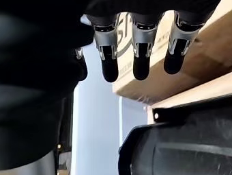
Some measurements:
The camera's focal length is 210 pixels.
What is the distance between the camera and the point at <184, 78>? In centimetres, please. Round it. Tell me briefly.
Roughly 34 cm.
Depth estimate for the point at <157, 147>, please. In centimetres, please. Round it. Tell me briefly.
Approximately 31 cm.
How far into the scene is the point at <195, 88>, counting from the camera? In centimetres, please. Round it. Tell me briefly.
Estimated at 33 cm.
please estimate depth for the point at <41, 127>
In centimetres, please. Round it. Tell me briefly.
6 cm.
